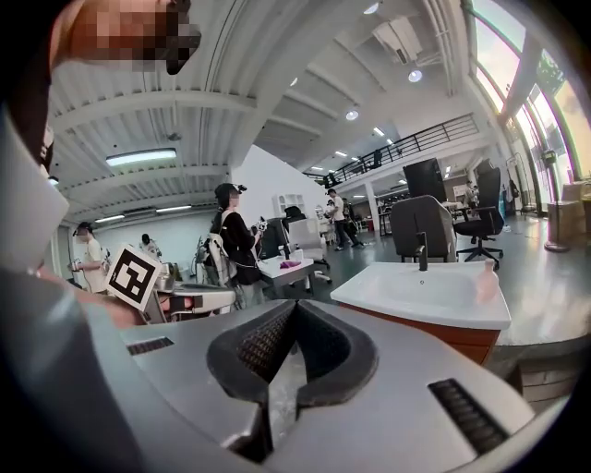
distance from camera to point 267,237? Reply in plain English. Depth: 2.62 m.
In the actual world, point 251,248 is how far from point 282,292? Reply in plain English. Around 0.43 m, point to point.
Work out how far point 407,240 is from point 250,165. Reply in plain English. Roughly 3.94 m.
